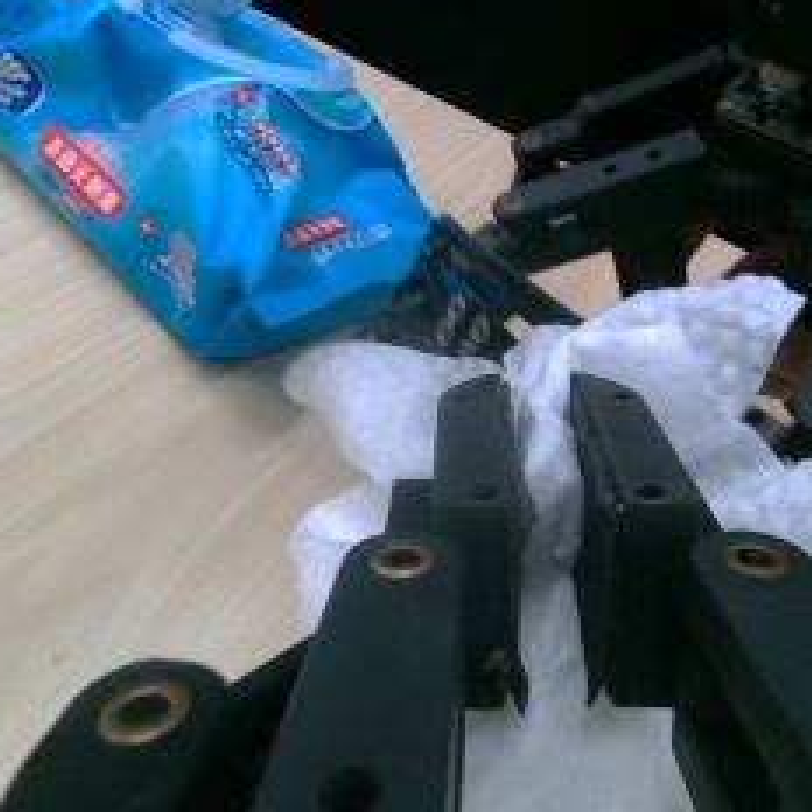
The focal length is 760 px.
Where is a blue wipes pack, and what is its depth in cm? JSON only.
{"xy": [190, 131], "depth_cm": 25.6}
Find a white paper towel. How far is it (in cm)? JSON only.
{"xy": [680, 344], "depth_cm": 11.8}
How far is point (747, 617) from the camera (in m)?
0.06
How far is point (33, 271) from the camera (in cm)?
28.0
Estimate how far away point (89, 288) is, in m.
0.28
